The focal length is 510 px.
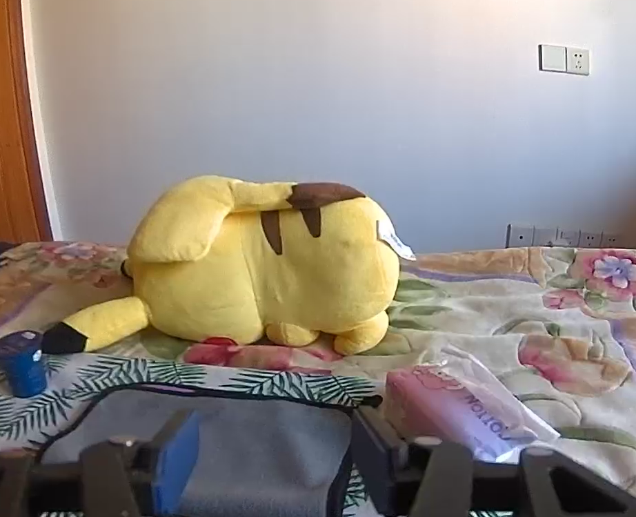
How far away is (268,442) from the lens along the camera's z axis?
17.84 inches

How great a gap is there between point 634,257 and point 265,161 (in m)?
1.182

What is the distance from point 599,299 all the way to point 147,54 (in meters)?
1.550

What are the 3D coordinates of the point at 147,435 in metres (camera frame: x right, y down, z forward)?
(-0.167, 0.173, 0.464)

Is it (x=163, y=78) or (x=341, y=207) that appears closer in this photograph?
(x=341, y=207)

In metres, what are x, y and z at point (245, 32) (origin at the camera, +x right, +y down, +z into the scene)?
(-0.220, -0.734, 1.529)

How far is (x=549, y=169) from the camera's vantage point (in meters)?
1.500

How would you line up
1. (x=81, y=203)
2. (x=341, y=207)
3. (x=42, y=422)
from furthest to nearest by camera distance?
(x=81, y=203) → (x=341, y=207) → (x=42, y=422)

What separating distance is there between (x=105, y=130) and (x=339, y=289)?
1.447 m

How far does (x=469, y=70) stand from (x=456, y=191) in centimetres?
39.0

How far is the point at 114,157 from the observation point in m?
1.769

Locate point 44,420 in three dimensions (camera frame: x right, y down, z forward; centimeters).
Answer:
(-30.4, 17.8, 49.1)

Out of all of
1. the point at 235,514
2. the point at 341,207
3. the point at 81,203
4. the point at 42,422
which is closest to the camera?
the point at 235,514

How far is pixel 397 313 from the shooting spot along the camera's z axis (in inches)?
29.66

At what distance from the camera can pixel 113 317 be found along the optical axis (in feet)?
2.151

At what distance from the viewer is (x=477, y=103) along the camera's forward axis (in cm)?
148.1

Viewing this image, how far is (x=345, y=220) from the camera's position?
0.660 m

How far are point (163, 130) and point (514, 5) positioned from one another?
124.0 centimetres

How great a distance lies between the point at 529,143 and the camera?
1.487 metres

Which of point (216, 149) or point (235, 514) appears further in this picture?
point (216, 149)

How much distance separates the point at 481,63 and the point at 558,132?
1.050 ft

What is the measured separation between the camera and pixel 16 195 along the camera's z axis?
1669 mm

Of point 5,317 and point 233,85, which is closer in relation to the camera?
point 5,317
